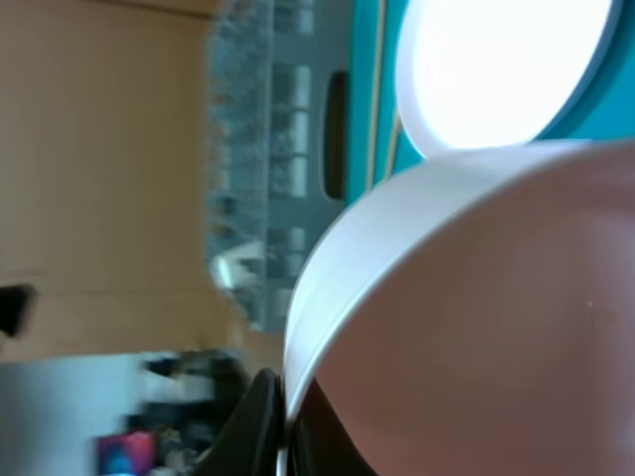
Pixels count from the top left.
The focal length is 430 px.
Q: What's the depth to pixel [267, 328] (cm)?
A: ~52 centimeters.
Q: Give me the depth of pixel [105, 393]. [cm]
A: ~324 centimeters.
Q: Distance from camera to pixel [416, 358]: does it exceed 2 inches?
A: Yes.
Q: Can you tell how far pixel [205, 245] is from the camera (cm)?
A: ~95 centimeters.
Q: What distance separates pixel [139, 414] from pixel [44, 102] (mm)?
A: ~2896 millimeters.
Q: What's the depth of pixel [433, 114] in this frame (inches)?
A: ~14 inches.
